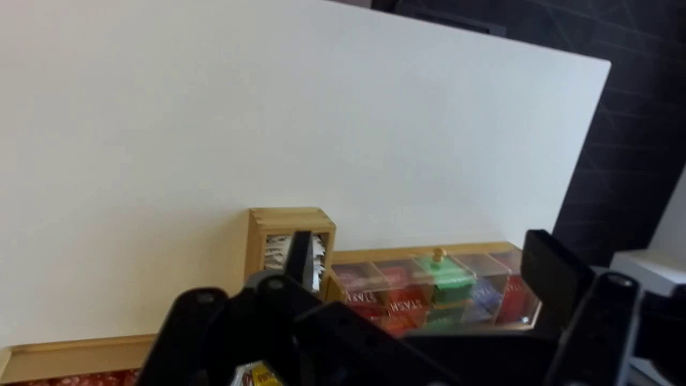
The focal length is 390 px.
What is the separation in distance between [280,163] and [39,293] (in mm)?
289

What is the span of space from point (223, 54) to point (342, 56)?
13.1cm

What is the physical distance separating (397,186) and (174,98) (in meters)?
0.301

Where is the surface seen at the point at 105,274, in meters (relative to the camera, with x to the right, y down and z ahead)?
(-0.266, 0.088, 0.437)

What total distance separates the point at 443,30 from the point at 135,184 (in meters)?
0.399

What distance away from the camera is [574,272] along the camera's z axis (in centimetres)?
12.6

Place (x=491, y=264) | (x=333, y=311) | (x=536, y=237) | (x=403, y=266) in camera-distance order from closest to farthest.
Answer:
(x=333, y=311)
(x=536, y=237)
(x=403, y=266)
(x=491, y=264)

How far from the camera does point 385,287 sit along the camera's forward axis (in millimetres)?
497

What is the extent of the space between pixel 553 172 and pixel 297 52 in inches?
19.15

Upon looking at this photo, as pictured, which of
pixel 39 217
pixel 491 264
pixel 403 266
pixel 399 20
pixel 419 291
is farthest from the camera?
pixel 491 264

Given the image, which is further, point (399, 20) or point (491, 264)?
point (491, 264)

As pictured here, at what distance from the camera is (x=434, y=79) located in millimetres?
506

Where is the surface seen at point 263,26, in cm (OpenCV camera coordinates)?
(-8.4, -17.4, 40.4)

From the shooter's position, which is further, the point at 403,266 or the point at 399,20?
the point at 403,266

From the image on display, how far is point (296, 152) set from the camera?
47.0cm

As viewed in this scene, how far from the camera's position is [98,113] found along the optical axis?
0.377m

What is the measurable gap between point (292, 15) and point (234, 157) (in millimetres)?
165

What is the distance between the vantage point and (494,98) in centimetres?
55.7

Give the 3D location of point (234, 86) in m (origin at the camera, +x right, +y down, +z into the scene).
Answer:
(-0.117, -0.115, 0.415)

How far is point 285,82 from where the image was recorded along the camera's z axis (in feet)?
1.425

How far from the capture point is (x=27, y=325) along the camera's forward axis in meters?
0.425

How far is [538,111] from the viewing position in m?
0.600
